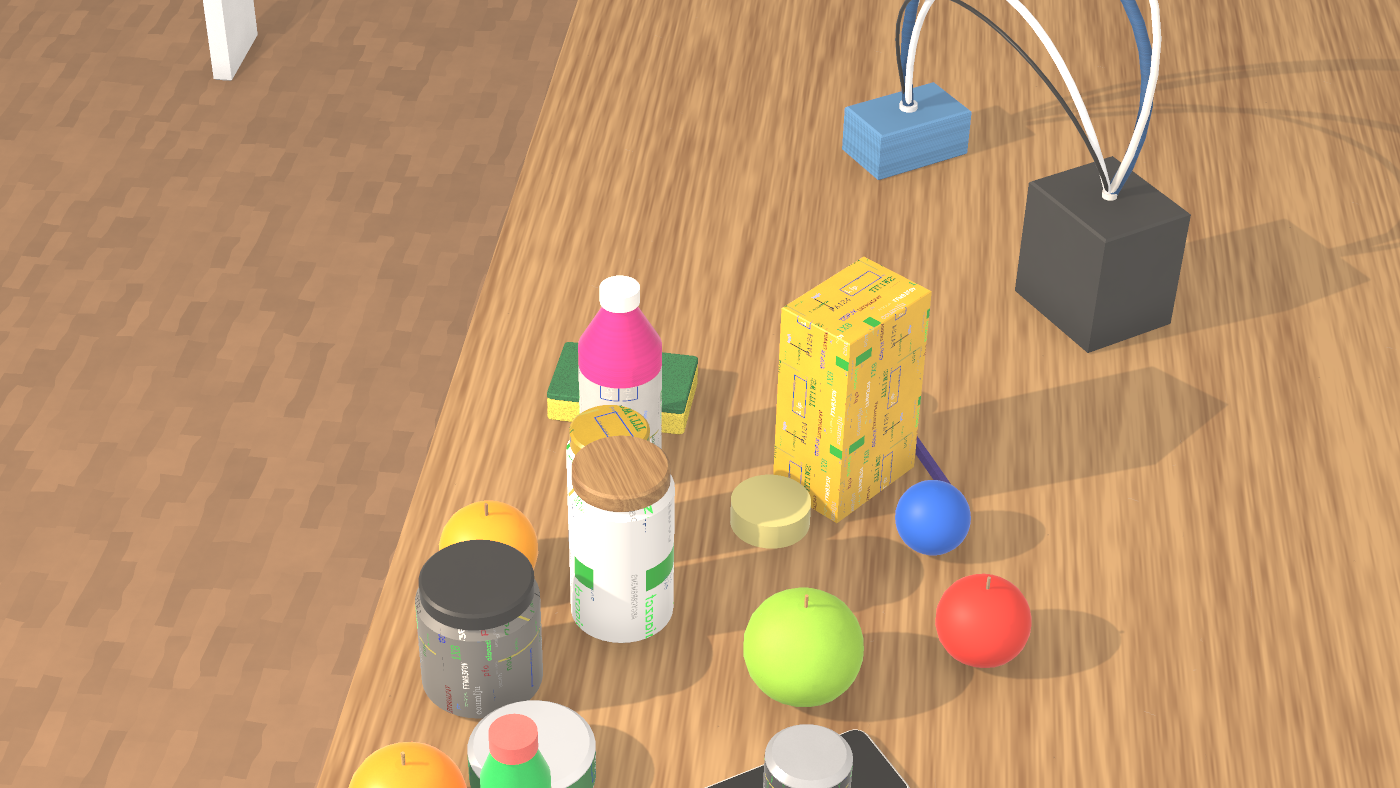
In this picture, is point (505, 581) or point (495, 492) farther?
point (495, 492)

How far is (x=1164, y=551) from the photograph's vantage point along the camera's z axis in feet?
5.383

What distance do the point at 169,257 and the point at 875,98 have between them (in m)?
1.514

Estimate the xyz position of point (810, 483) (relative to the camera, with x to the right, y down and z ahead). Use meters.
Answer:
(0.085, 0.069, 1.659)

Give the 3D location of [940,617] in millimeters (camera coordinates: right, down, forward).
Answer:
(170, 158, 1521)

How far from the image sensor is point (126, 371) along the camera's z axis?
3085mm

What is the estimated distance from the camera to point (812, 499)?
5.468 ft

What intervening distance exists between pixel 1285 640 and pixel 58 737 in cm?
153.6

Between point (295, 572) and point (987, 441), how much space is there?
1277 millimetres

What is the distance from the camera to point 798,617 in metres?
1.467

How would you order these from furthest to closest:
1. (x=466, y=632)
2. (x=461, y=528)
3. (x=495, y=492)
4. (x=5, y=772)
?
(x=5, y=772) → (x=495, y=492) → (x=461, y=528) → (x=466, y=632)

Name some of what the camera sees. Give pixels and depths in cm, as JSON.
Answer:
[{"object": "box", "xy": [850, 385], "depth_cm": 158.0}, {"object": "jar", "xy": [479, 628], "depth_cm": 143.6}]

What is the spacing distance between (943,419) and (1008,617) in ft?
0.966

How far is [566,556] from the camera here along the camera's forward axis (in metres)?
1.625

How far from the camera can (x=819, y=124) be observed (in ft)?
6.991

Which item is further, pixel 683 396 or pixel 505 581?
pixel 683 396

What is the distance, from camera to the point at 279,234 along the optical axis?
336.8 centimetres

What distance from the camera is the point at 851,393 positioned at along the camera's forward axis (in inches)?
62.46
